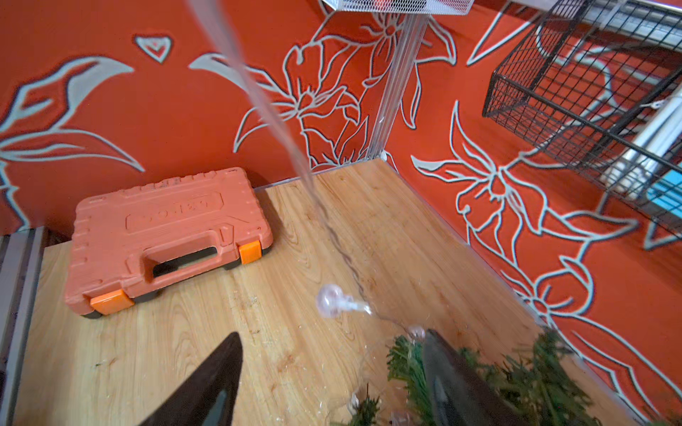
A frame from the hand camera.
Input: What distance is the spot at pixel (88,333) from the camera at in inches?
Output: 12.8
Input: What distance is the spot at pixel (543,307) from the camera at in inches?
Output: 17.9
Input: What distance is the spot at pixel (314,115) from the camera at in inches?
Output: 21.9
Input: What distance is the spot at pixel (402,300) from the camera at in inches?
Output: 16.7
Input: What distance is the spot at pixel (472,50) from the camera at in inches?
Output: 17.5
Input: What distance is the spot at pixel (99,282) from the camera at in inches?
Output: 12.5
